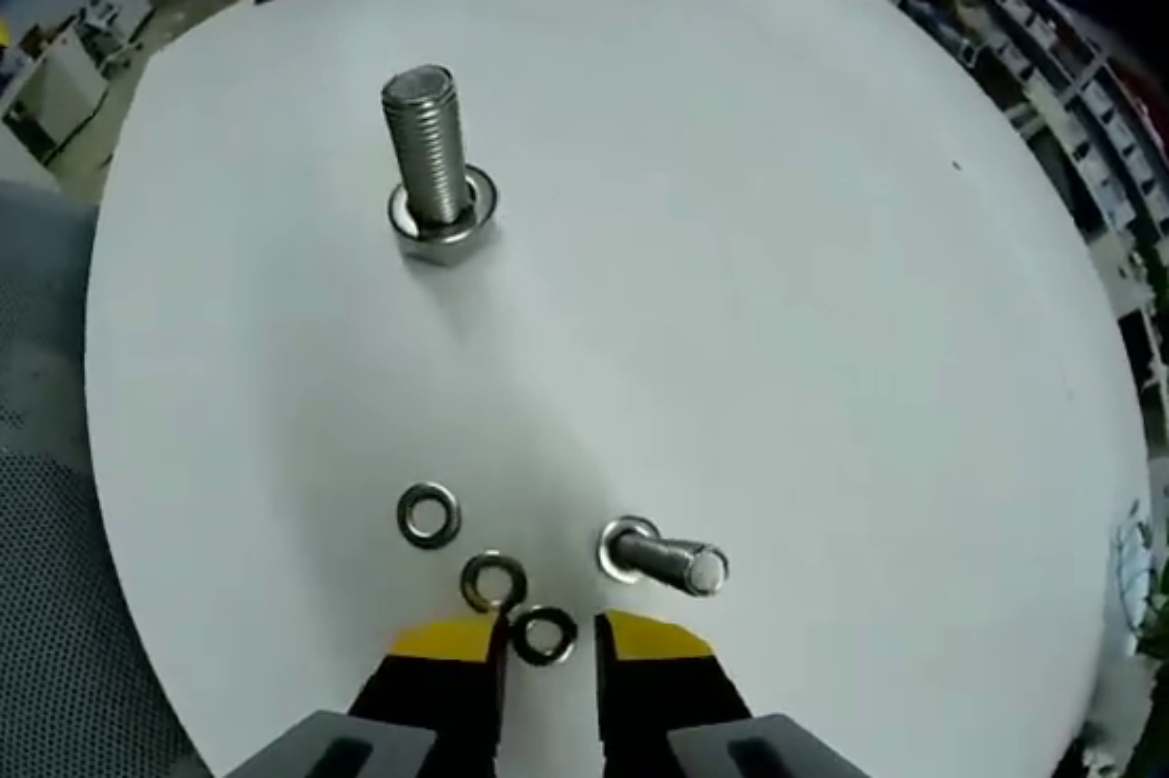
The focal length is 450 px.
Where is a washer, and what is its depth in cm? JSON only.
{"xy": [421, 493], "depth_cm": 12.7}
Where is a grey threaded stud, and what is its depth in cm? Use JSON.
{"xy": [444, 199], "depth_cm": 12.1}
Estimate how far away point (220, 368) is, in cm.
13.3
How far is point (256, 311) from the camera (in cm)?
13.9
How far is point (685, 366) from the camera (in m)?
0.141
